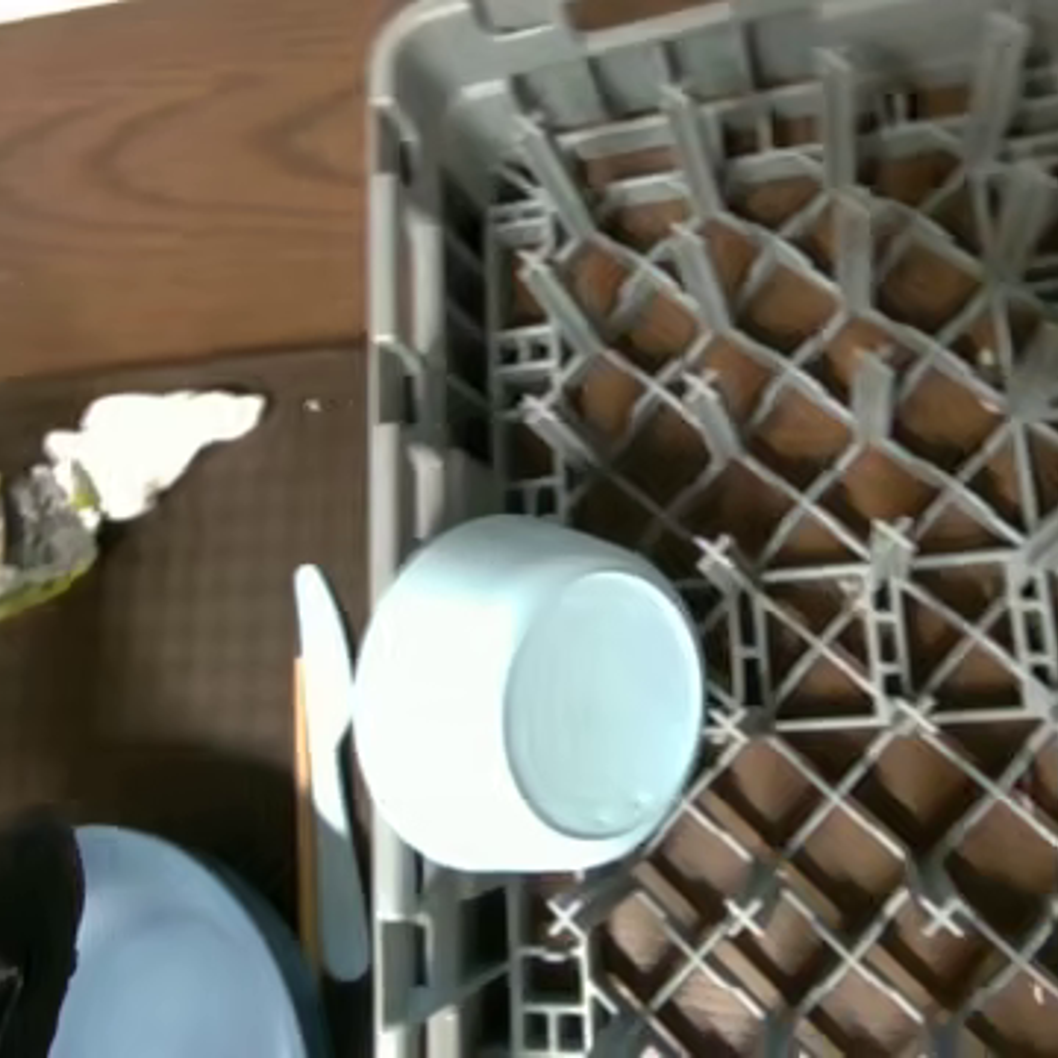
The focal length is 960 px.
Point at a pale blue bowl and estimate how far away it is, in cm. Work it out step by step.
Location: (533, 697)
Edge pixels: (527, 518), (527, 874)
Span in pixels = 874 - 518 = 356 px
True span ~ 10.7 cm
Depth = focal length * true span / span in pixels = 960 * 10.7 / 356 = 28.9 cm
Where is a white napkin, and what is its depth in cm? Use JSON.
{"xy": [151, 442], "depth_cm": 44.4}
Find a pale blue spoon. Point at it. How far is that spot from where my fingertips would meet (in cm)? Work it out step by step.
Where the fingertips would meet: pixel (576, 873), depth ~ 9.5 cm
Pale blue spoon: pixel (327, 739), depth ~ 40.2 cm
Forward = object depth - fingertip depth = 40.2 - 9.5 = 30.7 cm
Right of the fingertips ~ -10.6 cm
Down from the fingertips ~ 5.6 cm
Distance = sqrt(forward**2 + right**2 + down**2) = sqrt(30.7**2 + (-10.6)**2 + 5.6**2) = 33.0 cm
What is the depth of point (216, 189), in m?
0.484
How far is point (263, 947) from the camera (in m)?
0.343
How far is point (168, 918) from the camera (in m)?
0.404
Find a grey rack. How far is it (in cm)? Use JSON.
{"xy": [971, 177], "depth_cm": 36.7}
